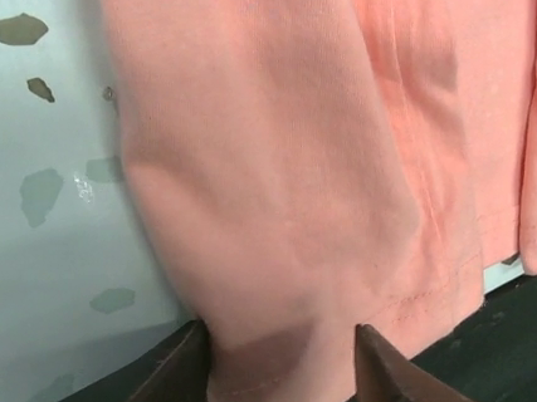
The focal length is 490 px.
How far is the pink cloth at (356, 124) laterally from where the fingertips are? Round it. Say it as you would aloud.
right two centimetres

Determine the axial distance between the fingertips and the pink cloth. Round it. Say it as you would aloud.
four centimetres

